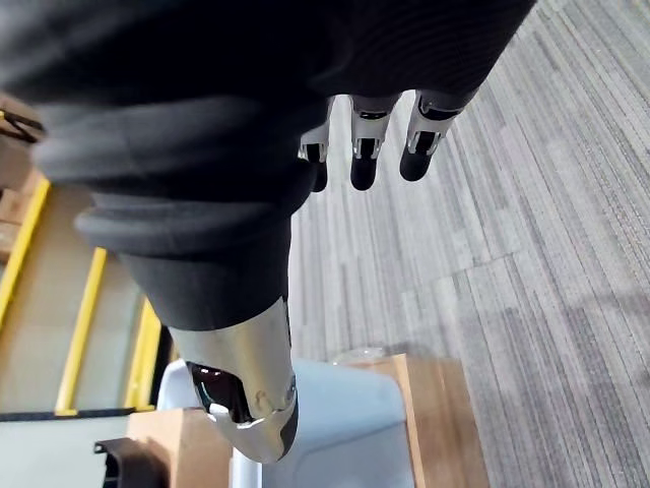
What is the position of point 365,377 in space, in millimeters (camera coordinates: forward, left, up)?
(502, -78, -200)

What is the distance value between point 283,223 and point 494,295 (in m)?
0.67

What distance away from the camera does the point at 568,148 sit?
1.866 ft

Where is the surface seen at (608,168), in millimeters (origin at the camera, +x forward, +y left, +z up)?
(518, -493, 146)

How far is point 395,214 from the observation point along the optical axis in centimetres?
85.9

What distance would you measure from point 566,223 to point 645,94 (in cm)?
23.7

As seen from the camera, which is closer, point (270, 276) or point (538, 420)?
point (270, 276)

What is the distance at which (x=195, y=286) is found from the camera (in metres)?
0.06

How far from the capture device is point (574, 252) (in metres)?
0.53

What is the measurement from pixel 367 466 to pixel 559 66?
79.6 centimetres

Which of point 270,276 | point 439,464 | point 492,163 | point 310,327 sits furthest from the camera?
point 310,327

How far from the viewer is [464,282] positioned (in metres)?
0.67

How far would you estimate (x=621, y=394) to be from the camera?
453 mm

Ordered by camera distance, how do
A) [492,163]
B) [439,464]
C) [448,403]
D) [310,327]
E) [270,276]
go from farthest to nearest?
[310,327]
[492,163]
[448,403]
[439,464]
[270,276]

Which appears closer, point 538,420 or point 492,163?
point 538,420

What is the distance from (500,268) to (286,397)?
644mm

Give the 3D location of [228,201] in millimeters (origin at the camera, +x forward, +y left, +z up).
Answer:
(55, 16, 9)

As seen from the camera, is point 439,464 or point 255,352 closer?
point 255,352

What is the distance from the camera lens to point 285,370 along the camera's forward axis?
91mm

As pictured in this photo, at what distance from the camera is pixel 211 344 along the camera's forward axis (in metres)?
0.07

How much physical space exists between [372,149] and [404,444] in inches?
19.23

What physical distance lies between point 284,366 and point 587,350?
61.4cm

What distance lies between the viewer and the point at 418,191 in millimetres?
810
